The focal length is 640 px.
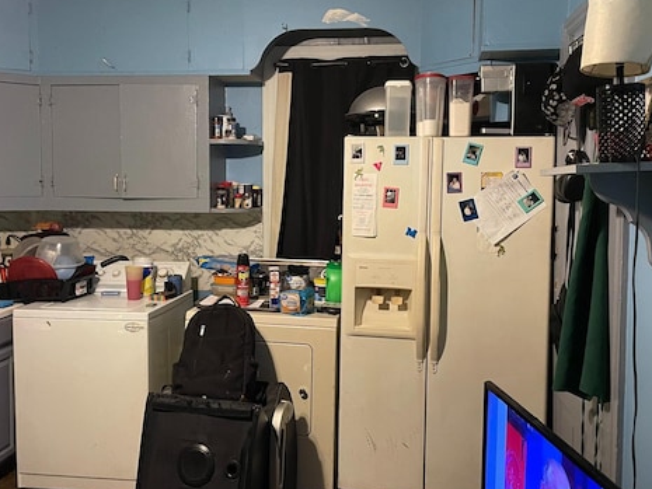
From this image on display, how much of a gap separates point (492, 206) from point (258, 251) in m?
1.54

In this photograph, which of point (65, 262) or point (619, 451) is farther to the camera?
point (65, 262)

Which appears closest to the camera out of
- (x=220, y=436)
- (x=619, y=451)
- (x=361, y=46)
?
(x=619, y=451)

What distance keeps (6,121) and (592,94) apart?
9.64 ft

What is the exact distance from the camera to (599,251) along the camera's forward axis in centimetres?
187

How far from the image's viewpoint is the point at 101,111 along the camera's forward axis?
3425mm

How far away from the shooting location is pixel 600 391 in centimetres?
184

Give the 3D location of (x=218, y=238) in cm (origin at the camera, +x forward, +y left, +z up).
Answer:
(378, 63, 3)

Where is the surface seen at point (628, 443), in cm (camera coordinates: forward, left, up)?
(171, -80, -52)

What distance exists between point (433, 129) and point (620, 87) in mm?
1407

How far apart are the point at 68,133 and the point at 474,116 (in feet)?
7.00

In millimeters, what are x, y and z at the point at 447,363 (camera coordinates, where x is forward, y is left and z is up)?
(2791, -525, -513)

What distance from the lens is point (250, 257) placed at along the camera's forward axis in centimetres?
375

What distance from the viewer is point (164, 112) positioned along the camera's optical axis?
134 inches

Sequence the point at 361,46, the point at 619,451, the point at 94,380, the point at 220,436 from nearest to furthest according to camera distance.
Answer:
the point at 619,451
the point at 220,436
the point at 94,380
the point at 361,46

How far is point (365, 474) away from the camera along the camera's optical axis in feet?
9.52

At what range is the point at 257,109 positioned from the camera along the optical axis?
12.1ft

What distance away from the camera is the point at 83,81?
3.42m

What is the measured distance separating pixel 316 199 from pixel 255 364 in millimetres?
1222

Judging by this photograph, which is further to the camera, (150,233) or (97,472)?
(150,233)

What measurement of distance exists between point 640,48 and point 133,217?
10.0 feet

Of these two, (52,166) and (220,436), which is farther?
(52,166)

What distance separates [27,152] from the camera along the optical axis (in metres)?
3.45
